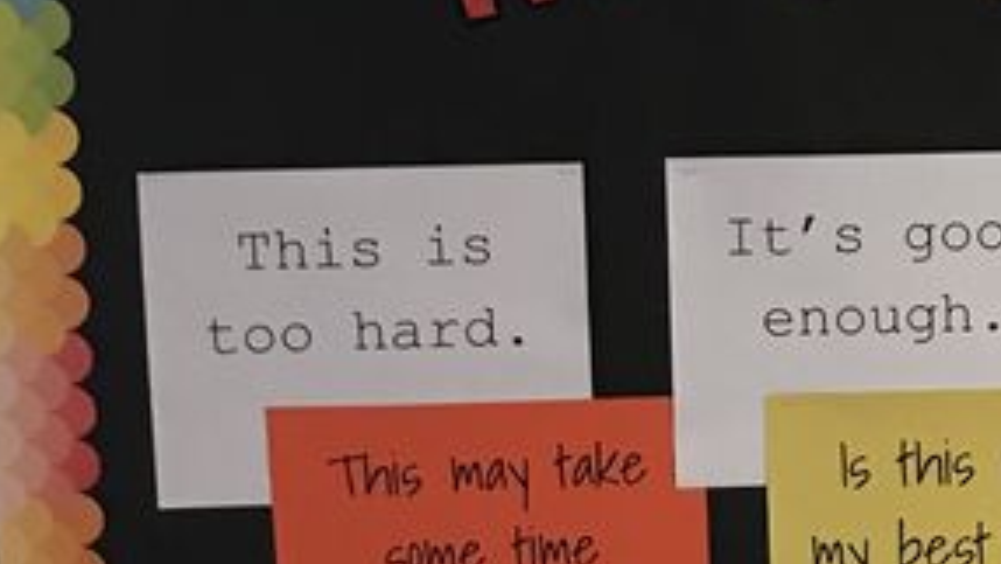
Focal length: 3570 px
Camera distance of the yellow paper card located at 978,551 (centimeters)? Around 235 centimetres.
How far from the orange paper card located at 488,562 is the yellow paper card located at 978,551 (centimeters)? Around 32 centimetres.
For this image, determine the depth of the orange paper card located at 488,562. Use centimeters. Around 234 centimetres.
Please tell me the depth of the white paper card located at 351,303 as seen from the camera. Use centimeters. Around 232 centimetres.
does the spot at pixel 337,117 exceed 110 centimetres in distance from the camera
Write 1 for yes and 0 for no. 1
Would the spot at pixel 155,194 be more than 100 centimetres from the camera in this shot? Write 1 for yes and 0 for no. 1
